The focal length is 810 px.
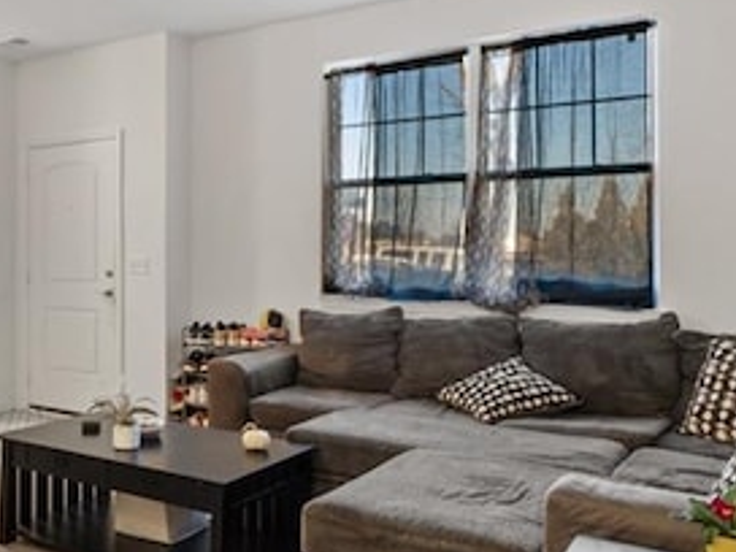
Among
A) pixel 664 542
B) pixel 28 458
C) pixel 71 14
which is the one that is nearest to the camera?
pixel 664 542

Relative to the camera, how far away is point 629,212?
4212 millimetres

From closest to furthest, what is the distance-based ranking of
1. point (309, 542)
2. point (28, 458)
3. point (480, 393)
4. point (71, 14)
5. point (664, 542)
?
point (664, 542)
point (309, 542)
point (28, 458)
point (480, 393)
point (71, 14)

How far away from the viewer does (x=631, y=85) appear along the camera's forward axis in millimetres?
4220

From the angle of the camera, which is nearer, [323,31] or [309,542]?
[309,542]

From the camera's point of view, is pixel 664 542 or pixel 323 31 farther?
pixel 323 31

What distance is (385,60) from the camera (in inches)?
186

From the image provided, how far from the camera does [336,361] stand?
4225 mm

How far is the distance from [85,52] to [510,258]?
3.15 m

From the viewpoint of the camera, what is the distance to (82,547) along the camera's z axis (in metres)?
2.85

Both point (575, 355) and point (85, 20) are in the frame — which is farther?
point (85, 20)

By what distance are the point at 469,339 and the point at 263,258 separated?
4.93 feet

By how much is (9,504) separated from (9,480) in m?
0.10

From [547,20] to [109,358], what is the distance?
3.31 meters

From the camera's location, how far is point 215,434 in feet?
10.6

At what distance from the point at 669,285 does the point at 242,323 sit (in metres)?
2.34

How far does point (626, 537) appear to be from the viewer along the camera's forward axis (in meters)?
1.86

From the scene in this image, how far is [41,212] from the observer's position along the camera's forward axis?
5458 millimetres

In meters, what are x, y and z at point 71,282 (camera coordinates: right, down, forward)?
(-2.08, 0.05, 5.37)

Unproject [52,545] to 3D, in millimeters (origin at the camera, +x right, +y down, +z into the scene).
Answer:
(-1195, 1029, 2879)

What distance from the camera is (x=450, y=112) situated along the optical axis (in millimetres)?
4575

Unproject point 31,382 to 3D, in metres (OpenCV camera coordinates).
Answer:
(-2.45, 0.78, 5.49)

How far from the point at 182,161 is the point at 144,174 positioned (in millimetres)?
267
